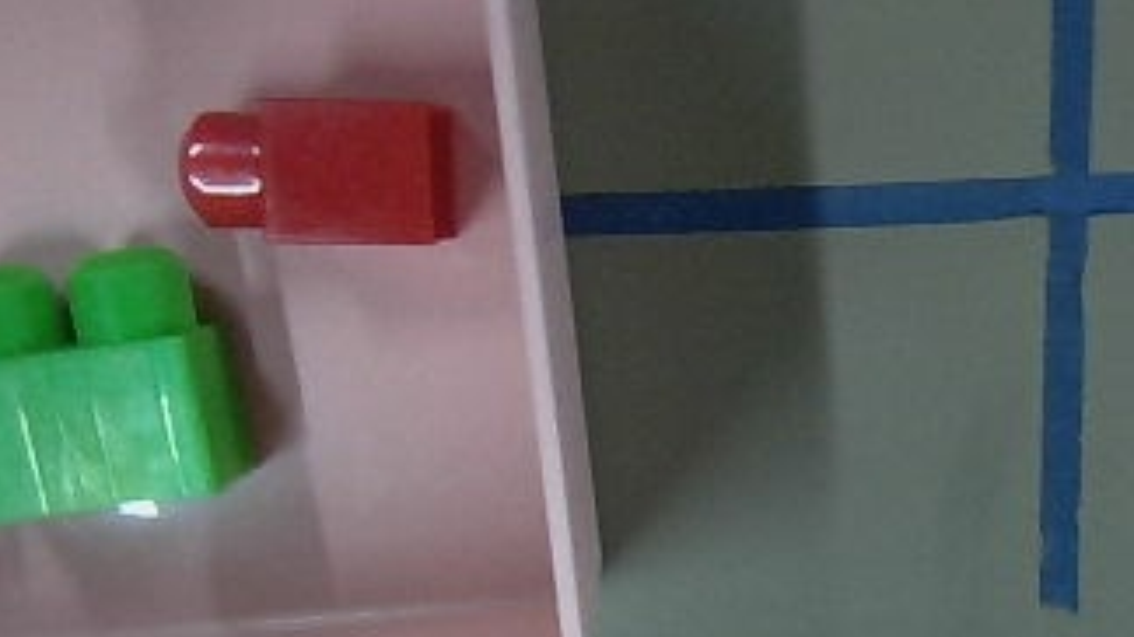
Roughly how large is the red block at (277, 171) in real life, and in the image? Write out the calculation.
Real span ≈ 6.0 cm
Edges: (180, 171), (453, 171)
Apparent span = 453 − 180 = 273 px
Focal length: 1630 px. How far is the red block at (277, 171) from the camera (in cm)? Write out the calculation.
Depth = focal length × real span ÷ apparent span = 1630 × 6.0 ÷ 273 = 35.8 cm
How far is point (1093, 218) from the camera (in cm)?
39.2
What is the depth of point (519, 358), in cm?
39.7
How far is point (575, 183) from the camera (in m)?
0.39
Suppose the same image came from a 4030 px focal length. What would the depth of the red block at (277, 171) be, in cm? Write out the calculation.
Depth = focal length × real span ÷ apparent span = 4030 × 6.0 ÷ 273 = 88.6 cm
